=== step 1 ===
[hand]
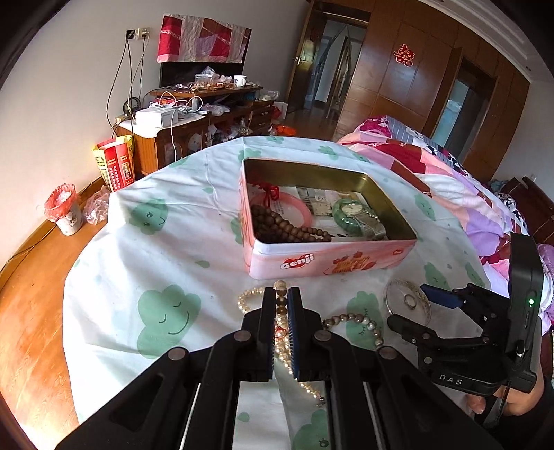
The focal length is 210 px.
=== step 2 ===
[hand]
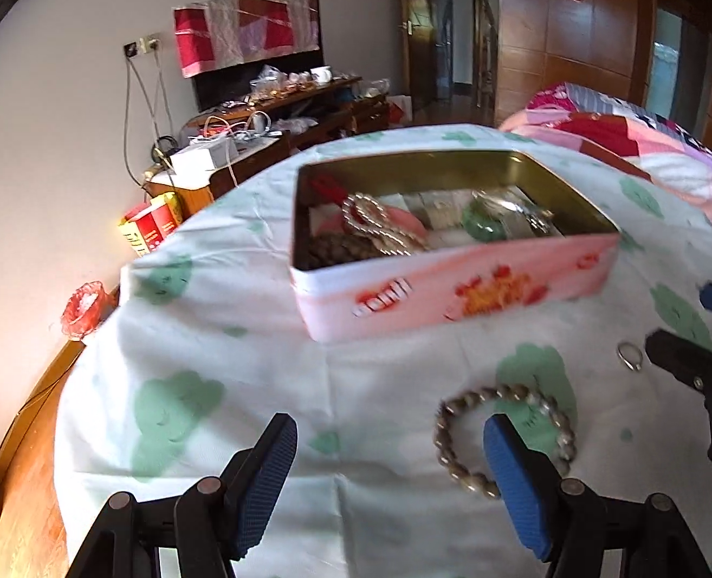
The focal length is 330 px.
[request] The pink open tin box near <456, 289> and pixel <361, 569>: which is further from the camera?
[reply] the pink open tin box near <456, 289>
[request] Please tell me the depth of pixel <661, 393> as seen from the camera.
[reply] 0.4 ft
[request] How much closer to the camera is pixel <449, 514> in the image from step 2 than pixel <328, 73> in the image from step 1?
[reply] 11.8 ft
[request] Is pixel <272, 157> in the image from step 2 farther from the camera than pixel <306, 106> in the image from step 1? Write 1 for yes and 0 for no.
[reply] 0
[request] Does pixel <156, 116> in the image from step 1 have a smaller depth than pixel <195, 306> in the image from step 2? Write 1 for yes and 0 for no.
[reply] 0
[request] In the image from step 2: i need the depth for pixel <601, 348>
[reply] 0.5 ft
